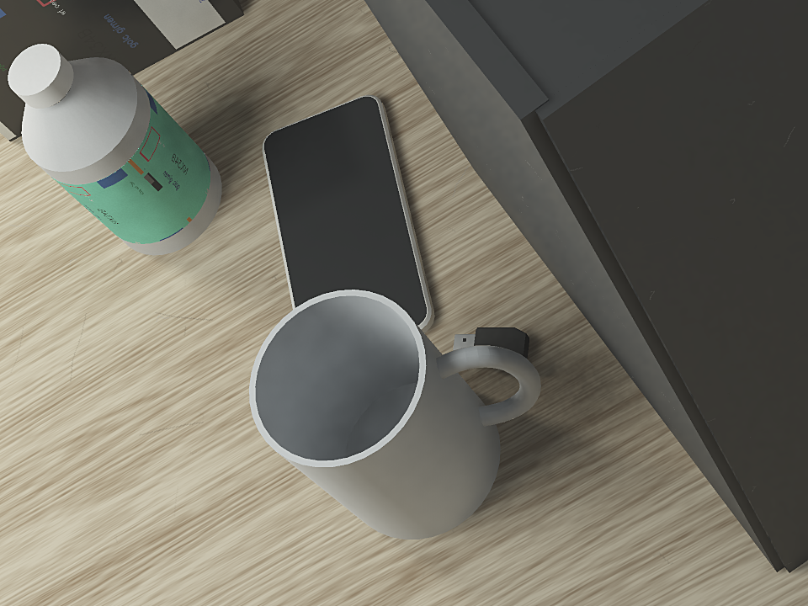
Does the gap between the lens and the phone at (345, 209) exceed 180 cm?
A. No
B. Yes
-> A
For my depth test, please say which of the mug at (362, 391) and the point at (438, 39) is the farther object.
A. the mug at (362, 391)
B. the point at (438, 39)
-> A
What's the z-distance of the point at (804, 435) from the camera?
A. 19 cm
B. 10 cm
C. 64 cm
D. 35 cm
-> C
Find the distance between the bottle at (114, 149) and the camera.
A. 172 cm
B. 86 cm
-> B
Is the point at (708, 289) further away from the camera than the point at (44, 163)?
A. No
B. Yes
-> A
Find the distance between the point at (388, 431) and the camera.
A. 84 cm
B. 38 cm
C. 26 cm
D. 57 cm
-> A
